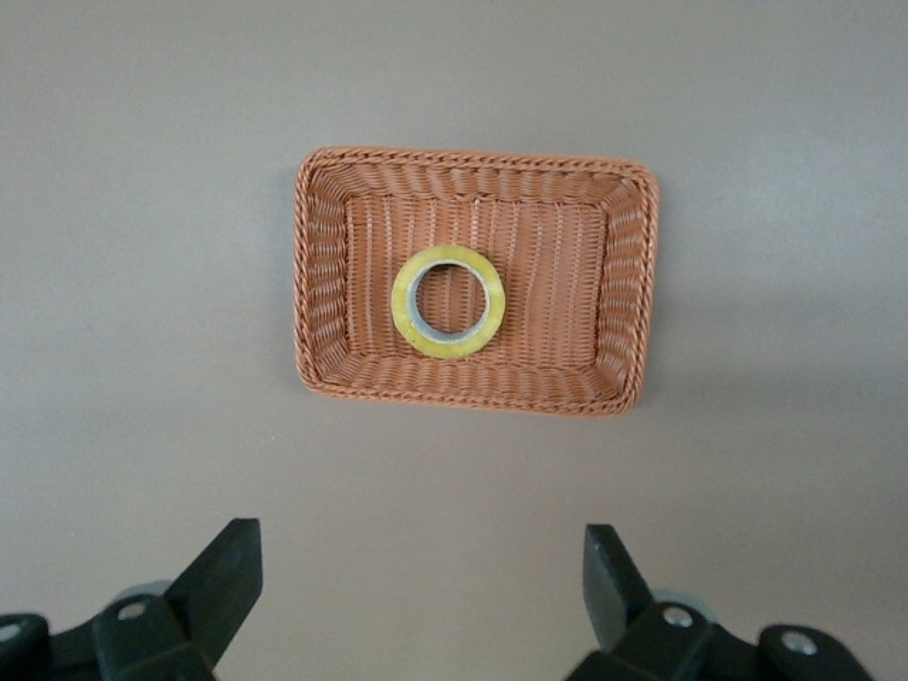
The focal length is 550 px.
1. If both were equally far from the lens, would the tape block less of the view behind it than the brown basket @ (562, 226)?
Yes
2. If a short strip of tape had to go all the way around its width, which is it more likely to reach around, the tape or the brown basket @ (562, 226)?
The tape
